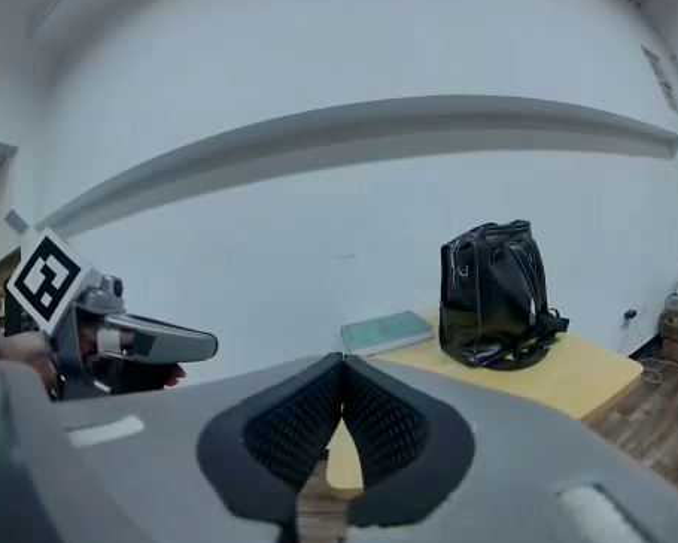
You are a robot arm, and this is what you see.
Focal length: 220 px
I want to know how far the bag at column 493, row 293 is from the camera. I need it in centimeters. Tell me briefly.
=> Estimated at 40.0 cm.
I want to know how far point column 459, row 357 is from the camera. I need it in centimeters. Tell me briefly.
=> Estimated at 46.8 cm.
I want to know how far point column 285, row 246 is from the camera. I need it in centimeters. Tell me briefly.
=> Estimated at 82.5 cm.
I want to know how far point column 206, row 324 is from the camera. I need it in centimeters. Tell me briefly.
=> Estimated at 91.6 cm.
